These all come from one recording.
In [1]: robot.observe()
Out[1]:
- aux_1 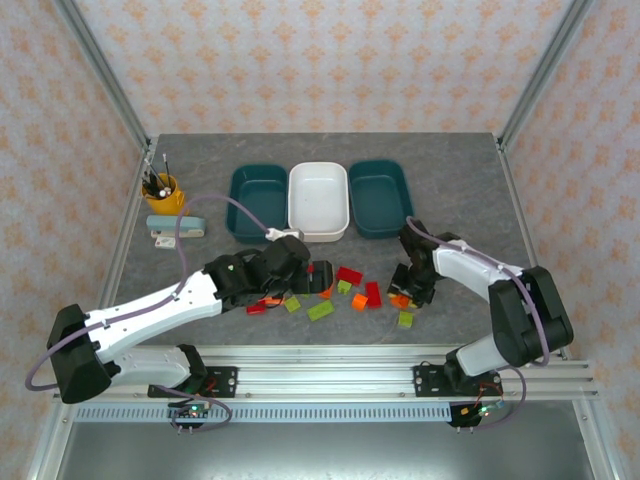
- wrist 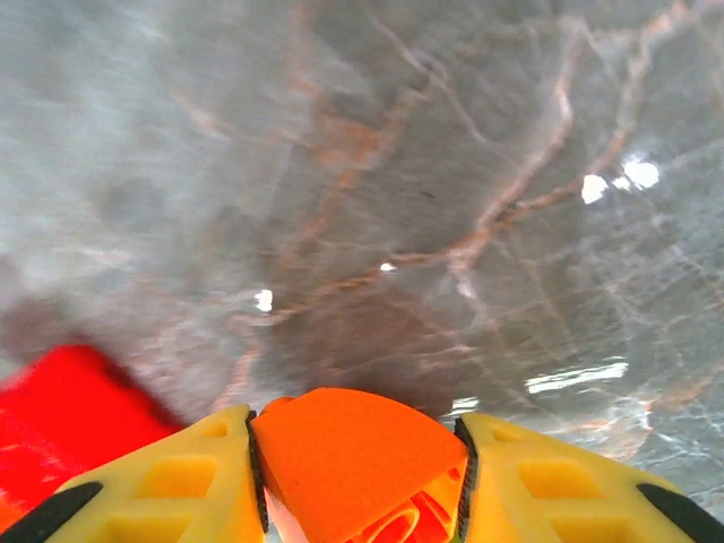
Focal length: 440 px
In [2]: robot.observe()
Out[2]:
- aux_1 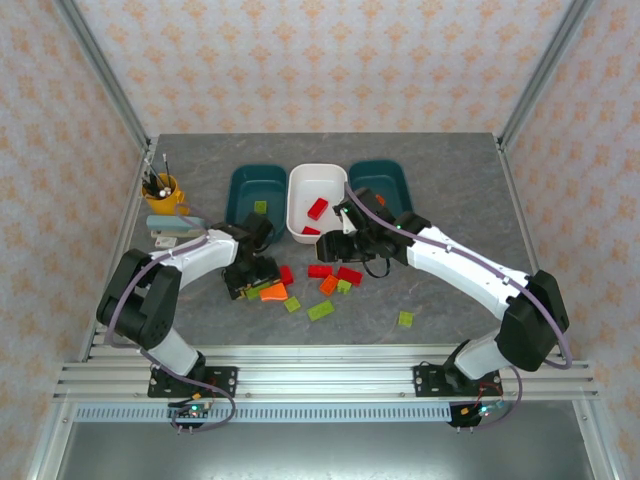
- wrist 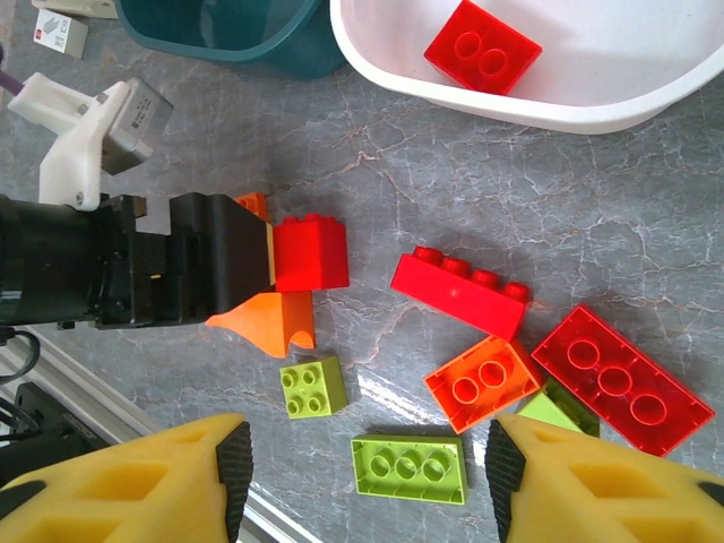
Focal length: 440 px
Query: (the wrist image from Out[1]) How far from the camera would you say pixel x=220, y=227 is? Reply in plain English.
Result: Pixel x=220, y=227 sits about 3.2 in away.
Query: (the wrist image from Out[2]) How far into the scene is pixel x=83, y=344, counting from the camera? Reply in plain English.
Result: Somewhere near 15.7 in.
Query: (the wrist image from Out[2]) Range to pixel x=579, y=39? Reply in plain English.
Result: It's 8.2 in away.
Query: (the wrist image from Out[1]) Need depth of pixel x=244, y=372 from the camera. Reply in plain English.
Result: Roughly 4.0 in from the viewpoint.
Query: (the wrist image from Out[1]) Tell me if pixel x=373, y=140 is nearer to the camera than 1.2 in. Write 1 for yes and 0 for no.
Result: 0
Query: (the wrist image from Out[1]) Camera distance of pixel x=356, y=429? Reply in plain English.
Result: It's roughly 3.3 in from the lens.
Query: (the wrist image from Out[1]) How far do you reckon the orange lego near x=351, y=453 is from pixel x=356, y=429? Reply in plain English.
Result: The distance is about 0.2 in.
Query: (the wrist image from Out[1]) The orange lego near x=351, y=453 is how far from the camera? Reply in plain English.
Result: About 3.1 in.
